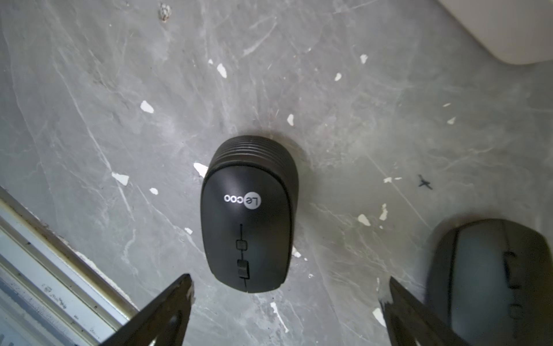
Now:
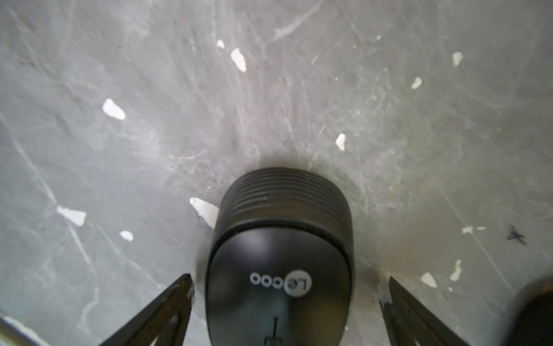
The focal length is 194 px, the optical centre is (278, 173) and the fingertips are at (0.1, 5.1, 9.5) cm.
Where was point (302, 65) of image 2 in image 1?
[261, 71]
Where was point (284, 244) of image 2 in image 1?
[243, 176]
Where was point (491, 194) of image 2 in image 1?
[401, 152]
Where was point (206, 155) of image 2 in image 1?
[203, 133]
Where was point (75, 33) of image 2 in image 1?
[126, 62]
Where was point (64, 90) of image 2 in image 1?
[118, 96]
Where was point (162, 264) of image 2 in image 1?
[176, 211]
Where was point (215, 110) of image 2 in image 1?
[208, 104]
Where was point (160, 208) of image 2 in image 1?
[175, 171]
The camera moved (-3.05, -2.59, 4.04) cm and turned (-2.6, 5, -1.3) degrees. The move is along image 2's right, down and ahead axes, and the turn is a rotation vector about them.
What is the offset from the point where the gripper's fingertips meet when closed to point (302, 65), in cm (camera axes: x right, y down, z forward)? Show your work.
In image 1: (261, 71)
Lens distortion: small
Corrected for the turn = (261, 71) rotated by (2.6, -5, 1.3) degrees = (246, 58)
Parallax in x = 246 - 302 = -56 px
Pixels from centre = 246 - 278 = -32 px
Depth = (focal length × move right - pixels from centre × move ahead) / parallax = (194 × (-3.05) - (-32) × 4.04) / (-56) = (-591.7 - (-129.28)) / (-56) = -462.42 / (-56) = 8.3 cm
Right of the camera ≈ 1.0 cm
Down from the camera ≈ -4.3 cm
From the fingertips = (right, down, depth) - fingertips = (1.0, -4.3, 8.3) - (0.1, 5.1, 9.5) = (0.9, -9.4, -1.2) cm
Between the fingers? no
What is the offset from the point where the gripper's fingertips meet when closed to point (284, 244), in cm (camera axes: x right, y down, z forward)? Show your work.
In image 1: (243, 176)
Lens distortion: small
Corrected for the turn = (243, 176) rotated by (2.6, -5, 1.3) degrees = (225, 166)
Parallax in y = 166 - 244 = -78 px
Pixels from centre = 166 - 173 = -7 px
Depth = (focal length × move down - pixels from centre × move ahead) / parallax = (194 × (-2.59) - (-7) × 4.04) / (-78) = (-502.46 - (-28.28)) / (-78) = -474.18 / (-78) = 6.1 cm
Right of the camera ≈ 0.2 cm
Down from the camera ≈ 2.0 cm
From the fingertips = (right, down, depth) - fingertips = (0.2, 2.0, 6.1) - (0.1, 5.1, 9.5) = (0.1, -3.1, -3.4) cm
Between the fingers? no
